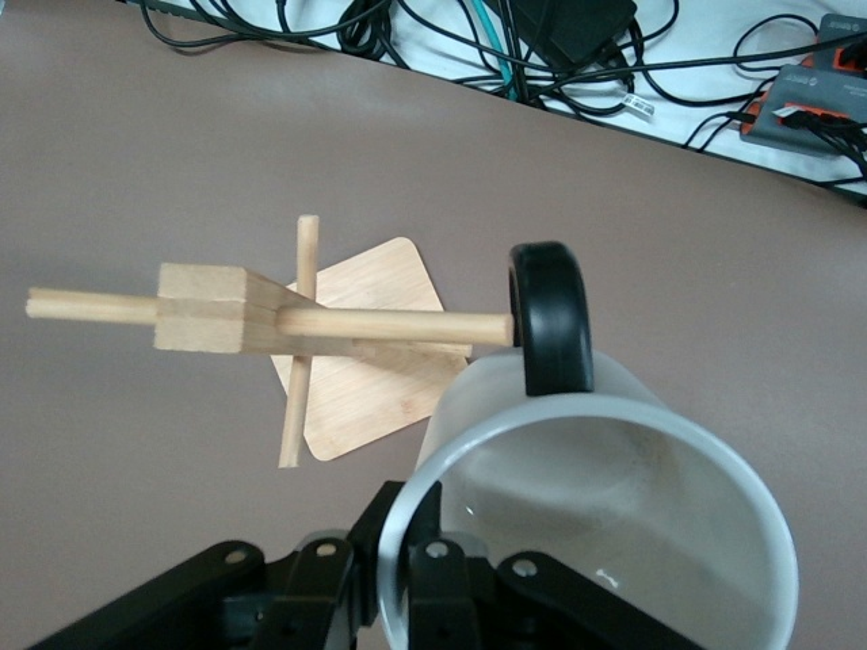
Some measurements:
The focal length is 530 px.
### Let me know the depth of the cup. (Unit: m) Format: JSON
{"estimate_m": 0.19}

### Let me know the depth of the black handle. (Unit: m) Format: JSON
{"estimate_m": 0.13}

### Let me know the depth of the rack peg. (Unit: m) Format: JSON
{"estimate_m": 0.16}

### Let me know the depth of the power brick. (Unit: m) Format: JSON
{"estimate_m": 0.48}

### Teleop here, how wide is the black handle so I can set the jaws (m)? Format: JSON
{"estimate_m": 0.02}

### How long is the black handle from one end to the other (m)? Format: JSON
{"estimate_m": 0.04}

